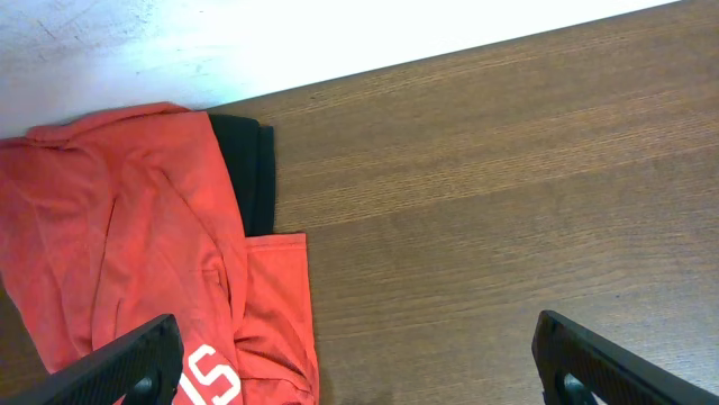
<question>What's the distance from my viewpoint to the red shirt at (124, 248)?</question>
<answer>33.6 cm</answer>
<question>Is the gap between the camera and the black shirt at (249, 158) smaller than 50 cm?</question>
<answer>Yes</answer>
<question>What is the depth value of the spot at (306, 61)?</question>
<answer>34.2 cm</answer>
